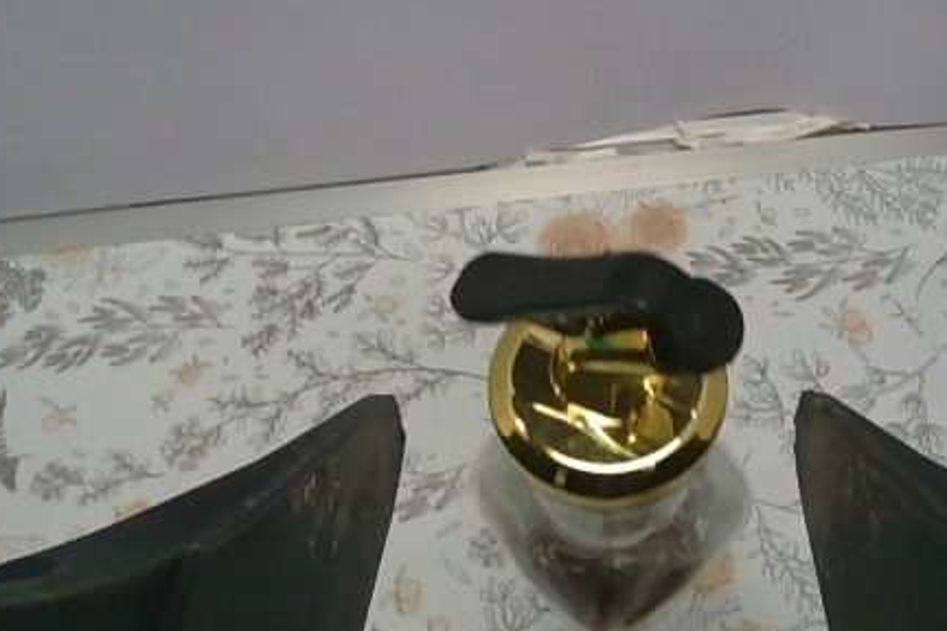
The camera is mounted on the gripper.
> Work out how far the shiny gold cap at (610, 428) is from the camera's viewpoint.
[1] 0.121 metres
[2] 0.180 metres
[1] 0.121 metres
